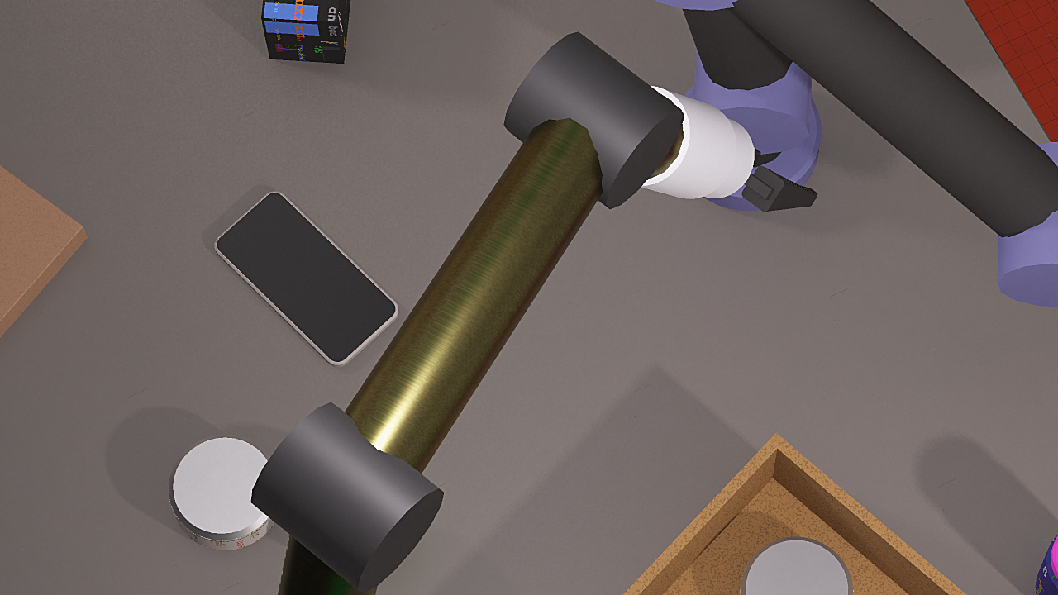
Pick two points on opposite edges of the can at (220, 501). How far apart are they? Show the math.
Real size ≈ 8.8 cm
Endpoints: (216, 435), (224, 549)
Size in the image = √((224 − 216)² + (549 − 435)²) = 114 px
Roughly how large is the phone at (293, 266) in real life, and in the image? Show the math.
Real size ≈ 14.8 cm
Endpoints: (242, 216), (370, 341)
Size in the image = √((370 − 242)² + (341 − 216)²) = 179 px
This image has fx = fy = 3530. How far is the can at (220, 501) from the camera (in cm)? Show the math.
Depth = focal length × real size / size in the image = 3530 × 8.8 / 114 = 272.5 cm
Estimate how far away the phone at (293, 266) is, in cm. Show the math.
Depth = focal length × real size / size in the image = 3530 × 14.8 / 179 = 291.9 cm
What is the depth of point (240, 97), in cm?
285.2
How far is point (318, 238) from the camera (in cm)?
279.8
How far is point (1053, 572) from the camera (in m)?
2.617
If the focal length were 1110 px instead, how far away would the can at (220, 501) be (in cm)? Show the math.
Depth = focal length × real size / size in the image = 1110 × 8.8 / 114 = 85.7 cm
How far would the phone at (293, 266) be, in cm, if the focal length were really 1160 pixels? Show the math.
Depth = focal length × real size / size in the image = 1160 × 14.8 / 179 = 95.9 cm
